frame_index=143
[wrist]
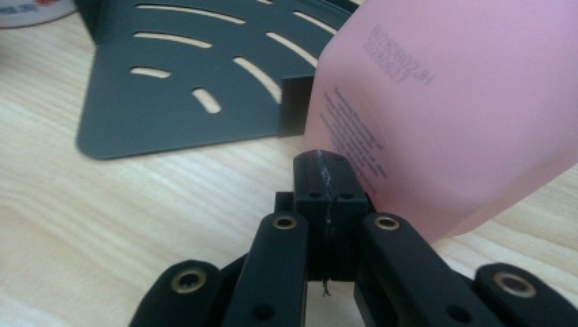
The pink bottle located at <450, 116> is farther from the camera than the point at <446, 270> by 0.027 m.
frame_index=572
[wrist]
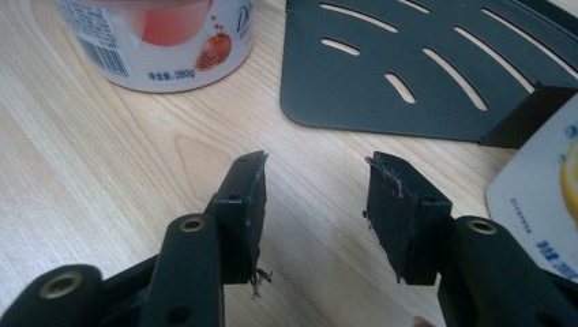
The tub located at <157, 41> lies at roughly 0.124 m from the camera.
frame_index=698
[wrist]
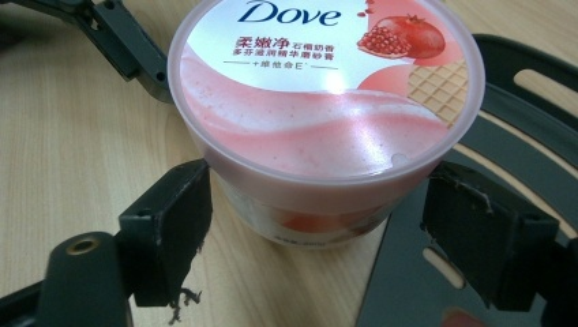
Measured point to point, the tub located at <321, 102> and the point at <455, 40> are 0.044 m apart.
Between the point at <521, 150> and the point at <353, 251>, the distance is 0.141 m.
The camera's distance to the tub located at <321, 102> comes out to 0.073 m.
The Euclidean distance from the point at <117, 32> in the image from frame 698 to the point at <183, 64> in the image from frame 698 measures 0.039 m.
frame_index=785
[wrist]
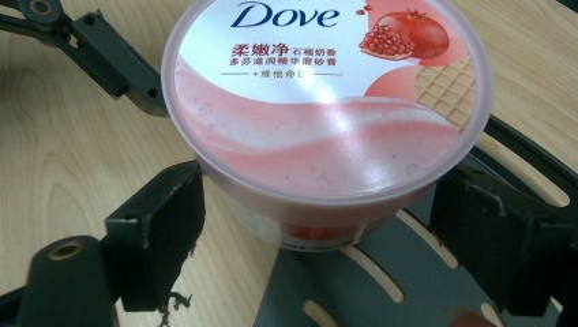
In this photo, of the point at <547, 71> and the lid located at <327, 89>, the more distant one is the point at <547, 71>.
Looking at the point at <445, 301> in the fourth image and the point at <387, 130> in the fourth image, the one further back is the point at <445, 301> in the fourth image.
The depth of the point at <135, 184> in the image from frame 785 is 0.201 m.
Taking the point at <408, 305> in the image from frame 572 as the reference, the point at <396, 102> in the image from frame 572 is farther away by 0.052 m.
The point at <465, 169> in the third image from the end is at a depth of 0.140 m.
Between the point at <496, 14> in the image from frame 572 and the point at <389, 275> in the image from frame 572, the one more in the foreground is the point at <389, 275> in the image from frame 572.
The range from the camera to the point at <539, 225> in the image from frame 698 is 0.061 m.
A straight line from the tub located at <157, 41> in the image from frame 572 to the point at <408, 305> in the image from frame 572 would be 0.143 m long.
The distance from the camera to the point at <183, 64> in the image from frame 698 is 0.079 m.
